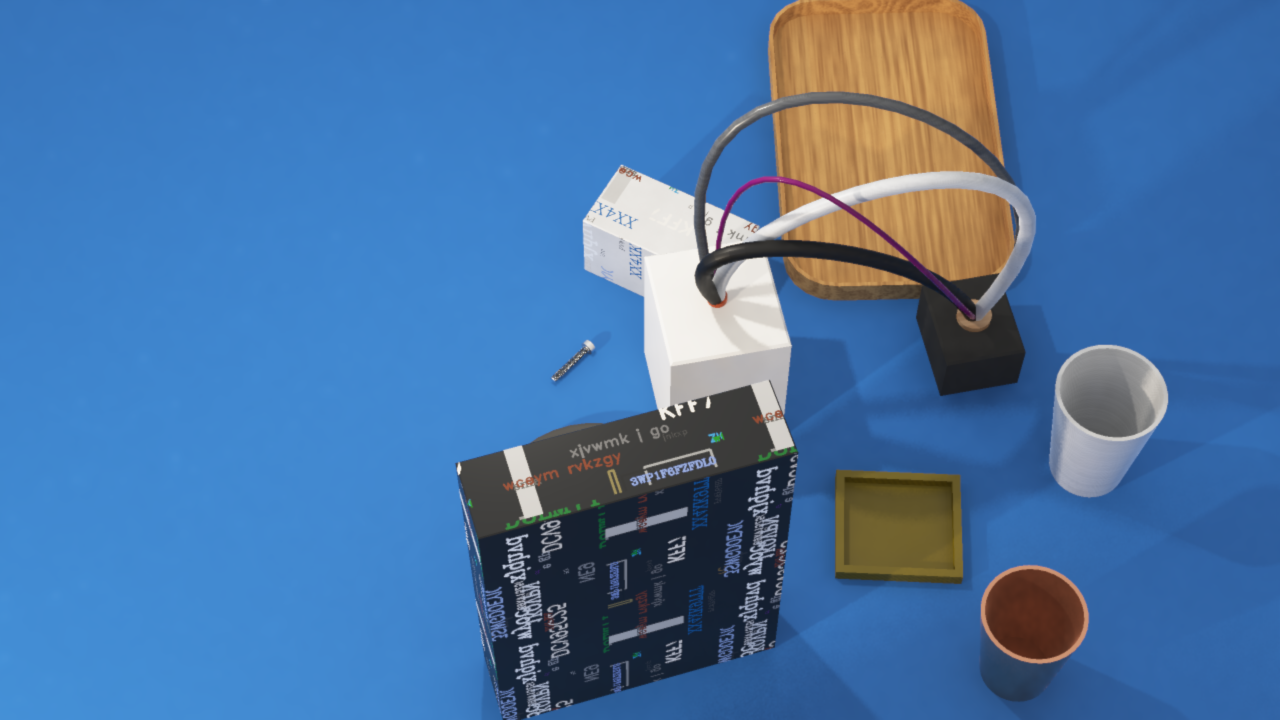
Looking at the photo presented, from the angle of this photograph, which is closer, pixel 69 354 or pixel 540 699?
pixel 540 699

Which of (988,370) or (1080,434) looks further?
(988,370)

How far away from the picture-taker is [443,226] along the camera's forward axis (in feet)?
6.17

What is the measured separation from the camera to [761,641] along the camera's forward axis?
1.66m

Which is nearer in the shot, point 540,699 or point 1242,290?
point 540,699

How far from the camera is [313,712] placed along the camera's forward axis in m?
1.66

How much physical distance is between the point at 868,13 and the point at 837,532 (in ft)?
1.72

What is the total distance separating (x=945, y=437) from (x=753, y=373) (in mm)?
190

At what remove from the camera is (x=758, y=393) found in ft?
4.74

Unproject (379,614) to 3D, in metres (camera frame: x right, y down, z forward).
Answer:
(-0.197, 0.192, 1.697)

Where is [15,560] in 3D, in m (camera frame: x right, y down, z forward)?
(-0.478, 0.154, 1.721)

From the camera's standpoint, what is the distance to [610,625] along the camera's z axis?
1.56 meters

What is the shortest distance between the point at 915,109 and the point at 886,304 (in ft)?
1.03

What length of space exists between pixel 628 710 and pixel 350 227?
492 millimetres

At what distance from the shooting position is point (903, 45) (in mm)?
1977

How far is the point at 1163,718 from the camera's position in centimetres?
165.2

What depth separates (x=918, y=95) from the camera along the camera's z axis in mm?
1949
